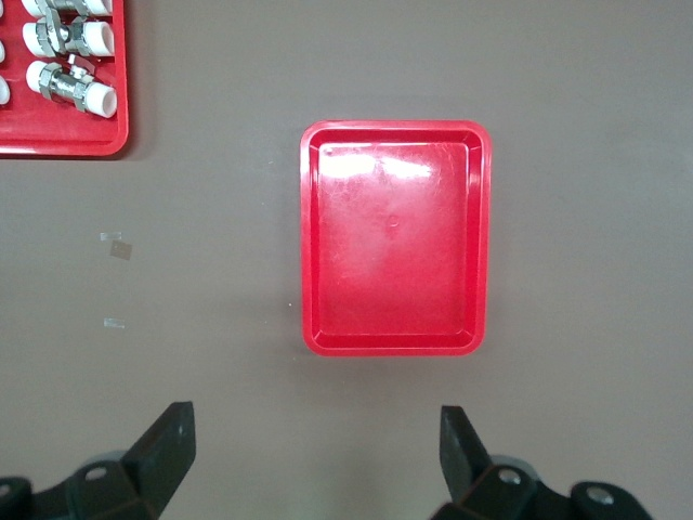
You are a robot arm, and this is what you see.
Looking at the picture, what's the actual width of the red tray @ (395,192)?
Options: 17.4 centimetres | 26.1 centimetres | 39.2 centimetres
26.1 centimetres
